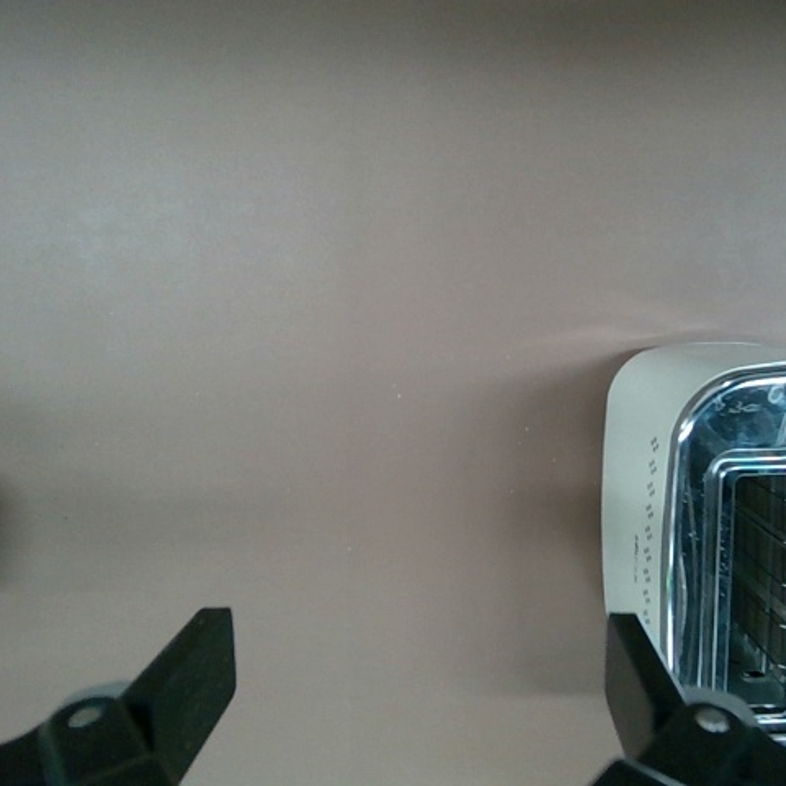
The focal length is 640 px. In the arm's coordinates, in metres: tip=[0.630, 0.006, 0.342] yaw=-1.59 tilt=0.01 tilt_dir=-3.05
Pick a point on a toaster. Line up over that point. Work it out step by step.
Toaster: at (778, 482)
Where the gripper would land: (449, 418)
Gap right in the image: about 0.183 m
Gap up in the image: about -0.012 m
Image right, in the arm's axes = (cos(yaw), sin(yaw)) = (cos(-1.59), sin(-1.59)) = (-0.019, -1.000)
Image up, in the arm's axes = (-sin(yaw), cos(yaw)) = (1.000, -0.019)
Move = gap right * image right + gap up * image up = 0.183 * (-0.019, -1.000) + (-0.012) * (1.000, -0.019) = (-0.015, -0.183) m
New position = tip + move = (0.630, 0.006) + (-0.015, -0.183) = (0.615, -0.177) m
Length of the move = sqrt((-0.015)^2 + (-0.183)^2) = 0.184 m
Lined up already (within 0.02 m)? 0.184 >= 0.02, so no
